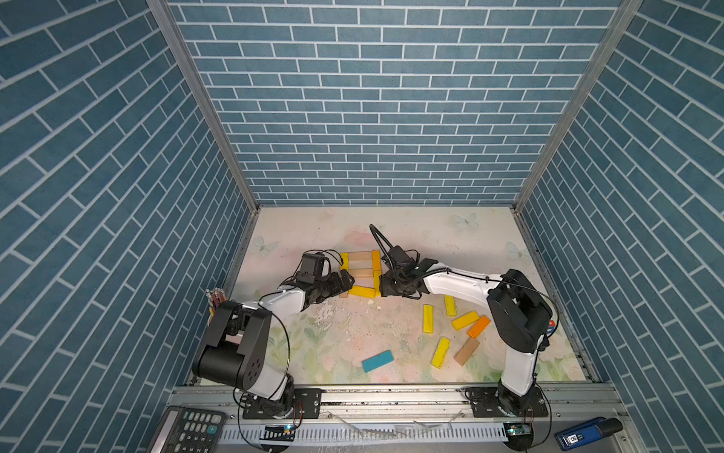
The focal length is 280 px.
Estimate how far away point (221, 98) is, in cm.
90.0
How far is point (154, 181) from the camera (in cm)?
70.8
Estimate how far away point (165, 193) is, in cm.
74.2
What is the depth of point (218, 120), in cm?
95.2
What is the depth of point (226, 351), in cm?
45.4
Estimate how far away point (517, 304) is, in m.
0.555
